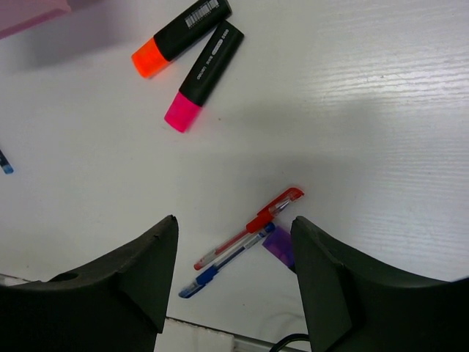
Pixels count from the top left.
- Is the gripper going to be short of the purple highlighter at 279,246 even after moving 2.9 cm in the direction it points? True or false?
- true
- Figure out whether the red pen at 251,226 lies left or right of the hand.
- right
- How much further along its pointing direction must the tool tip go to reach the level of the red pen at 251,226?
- 6.6 cm
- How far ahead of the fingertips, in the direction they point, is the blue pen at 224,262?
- 5.1 cm
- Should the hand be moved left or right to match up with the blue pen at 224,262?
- left
